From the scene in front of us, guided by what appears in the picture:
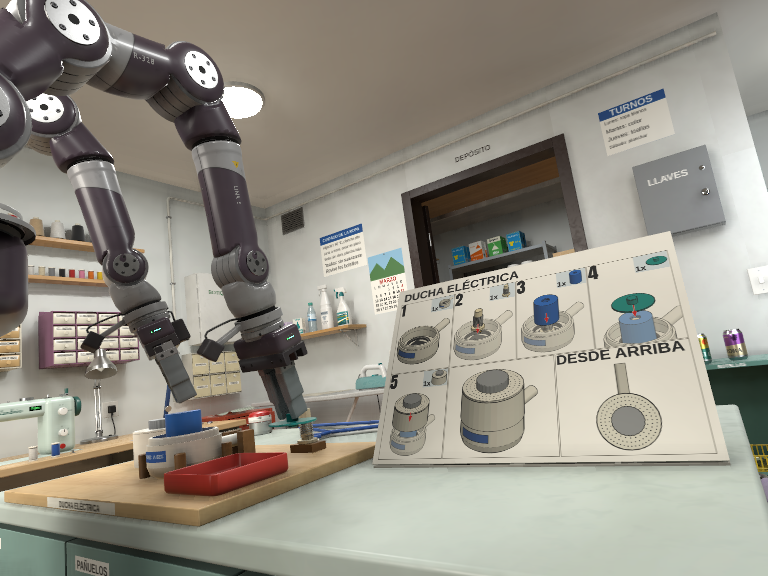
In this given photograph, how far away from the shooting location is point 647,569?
0.923 feet

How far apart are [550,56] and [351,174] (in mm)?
1515

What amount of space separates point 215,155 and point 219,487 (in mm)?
435

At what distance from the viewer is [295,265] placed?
364.5 centimetres

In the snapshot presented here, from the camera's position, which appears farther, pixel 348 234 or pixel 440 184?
pixel 348 234

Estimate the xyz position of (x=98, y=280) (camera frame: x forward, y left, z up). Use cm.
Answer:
(261.0, 157.5, 4.1)

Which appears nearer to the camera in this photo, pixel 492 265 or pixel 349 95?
pixel 349 95

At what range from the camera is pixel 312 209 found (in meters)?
3.578

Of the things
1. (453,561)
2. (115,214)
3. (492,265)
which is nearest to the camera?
(453,561)

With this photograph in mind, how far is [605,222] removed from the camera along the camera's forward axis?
2.403 metres

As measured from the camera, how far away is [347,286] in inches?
131.44

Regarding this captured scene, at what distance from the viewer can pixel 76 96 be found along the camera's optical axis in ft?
7.129

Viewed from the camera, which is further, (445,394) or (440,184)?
(440,184)

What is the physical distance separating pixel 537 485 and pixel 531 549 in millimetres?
161

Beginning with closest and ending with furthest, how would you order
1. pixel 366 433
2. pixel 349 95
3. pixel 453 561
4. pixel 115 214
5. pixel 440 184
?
1. pixel 453 561
2. pixel 115 214
3. pixel 366 433
4. pixel 349 95
5. pixel 440 184

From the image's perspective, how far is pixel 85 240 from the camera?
105.72 inches

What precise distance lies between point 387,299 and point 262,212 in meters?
1.422

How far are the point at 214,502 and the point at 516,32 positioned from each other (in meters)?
2.277

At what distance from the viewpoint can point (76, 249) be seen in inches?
103.12

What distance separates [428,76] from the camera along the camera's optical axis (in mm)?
2383

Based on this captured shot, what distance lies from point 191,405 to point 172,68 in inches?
109.21

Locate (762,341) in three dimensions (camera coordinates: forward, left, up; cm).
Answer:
(202.1, -161.6, -22.8)

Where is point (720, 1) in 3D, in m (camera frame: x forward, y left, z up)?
(2.118, -1.506, 1.282)
